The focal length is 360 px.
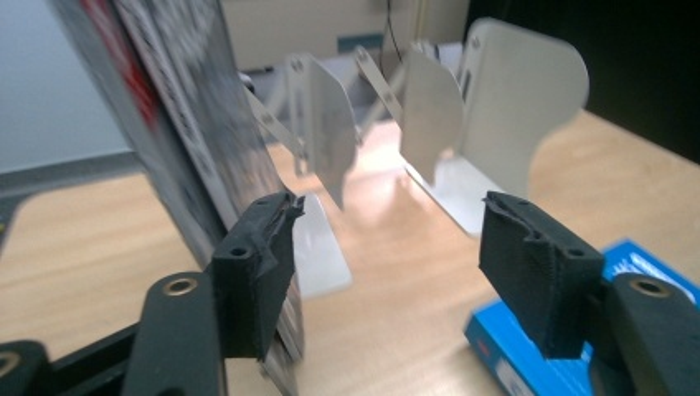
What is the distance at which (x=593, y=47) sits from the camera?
1.282 metres

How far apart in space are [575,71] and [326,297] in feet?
0.966

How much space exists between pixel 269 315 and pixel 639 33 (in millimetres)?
1510

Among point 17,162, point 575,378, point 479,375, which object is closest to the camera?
point 575,378

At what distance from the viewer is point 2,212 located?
4.175 feet

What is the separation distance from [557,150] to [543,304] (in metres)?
0.505

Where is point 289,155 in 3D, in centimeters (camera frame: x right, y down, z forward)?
(-8.1, -5.6, 47.6)

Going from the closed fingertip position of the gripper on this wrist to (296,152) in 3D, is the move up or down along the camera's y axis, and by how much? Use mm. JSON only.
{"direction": "up", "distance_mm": 56}

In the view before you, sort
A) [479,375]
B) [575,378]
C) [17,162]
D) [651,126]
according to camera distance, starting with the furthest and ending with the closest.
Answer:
[17,162]
[651,126]
[479,375]
[575,378]

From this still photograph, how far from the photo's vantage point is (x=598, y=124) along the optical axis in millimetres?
567

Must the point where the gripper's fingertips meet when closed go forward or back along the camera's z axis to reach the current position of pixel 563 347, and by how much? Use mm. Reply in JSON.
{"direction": "back", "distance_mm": 44}

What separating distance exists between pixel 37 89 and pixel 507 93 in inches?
59.50

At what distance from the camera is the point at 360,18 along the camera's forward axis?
1.508 m

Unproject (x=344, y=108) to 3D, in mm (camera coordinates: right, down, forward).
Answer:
(-5, -74, 294)

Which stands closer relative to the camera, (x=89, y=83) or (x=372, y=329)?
(x=372, y=329)

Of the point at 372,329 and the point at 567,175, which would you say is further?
the point at 567,175

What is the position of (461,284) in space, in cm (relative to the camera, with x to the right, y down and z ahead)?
(10.0, 7.9, 32.4)

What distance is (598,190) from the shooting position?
1.428 feet

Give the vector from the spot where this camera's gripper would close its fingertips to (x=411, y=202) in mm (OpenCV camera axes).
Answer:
(60, -3, 296)

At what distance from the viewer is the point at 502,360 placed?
235 mm

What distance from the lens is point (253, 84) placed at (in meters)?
2.066

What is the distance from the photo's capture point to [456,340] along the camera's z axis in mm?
283

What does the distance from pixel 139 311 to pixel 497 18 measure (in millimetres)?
1563

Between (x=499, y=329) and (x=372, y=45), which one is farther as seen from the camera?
(x=372, y=45)

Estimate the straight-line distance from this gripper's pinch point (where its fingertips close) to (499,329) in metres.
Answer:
0.180

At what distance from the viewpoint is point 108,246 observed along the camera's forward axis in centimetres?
34.9

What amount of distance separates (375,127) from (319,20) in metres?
1.108
